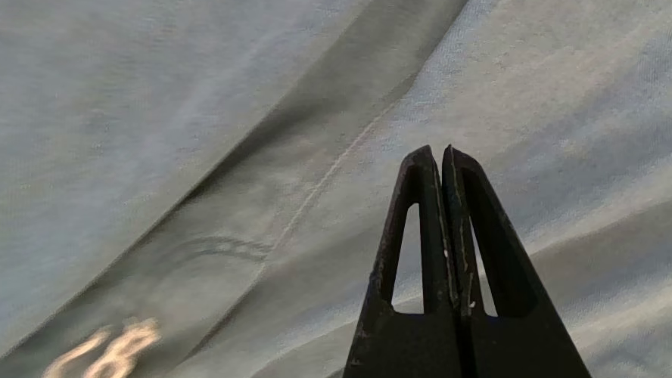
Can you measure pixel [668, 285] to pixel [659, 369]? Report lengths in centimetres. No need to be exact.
4 cm
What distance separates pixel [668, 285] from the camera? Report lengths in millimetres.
211 mm
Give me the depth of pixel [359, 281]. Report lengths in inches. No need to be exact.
10 in
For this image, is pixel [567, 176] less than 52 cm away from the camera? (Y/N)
Y
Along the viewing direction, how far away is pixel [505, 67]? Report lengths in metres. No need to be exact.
0.22 m
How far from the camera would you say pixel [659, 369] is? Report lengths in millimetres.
222 mm
